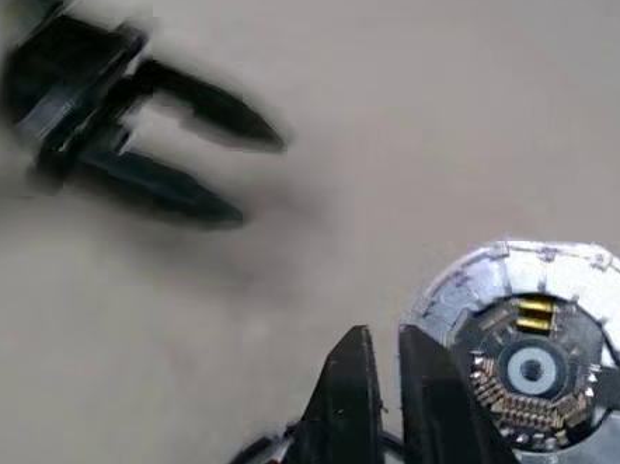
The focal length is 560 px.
Q: Which of these two is further from the camera: the spot at pixel (366,438), the spot at pixel (264,304)?
A: the spot at pixel (264,304)
Q: Which of these two is further from the camera: the spot at pixel (316,240), the spot at pixel (190,363)?
A: the spot at pixel (316,240)
Q: Which of these two is further from the camera: the spot at pixel (264,321), the spot at pixel (369,380)?
A: the spot at pixel (264,321)
Q: Let me know the depth of the spot at pixel (54,103). [centimetres]
A: 21.5 cm
Q: Calculate the distance from the spot at pixel (54,103) to the spot at pixel (264,304). [centimetres]
A: 12.4 cm
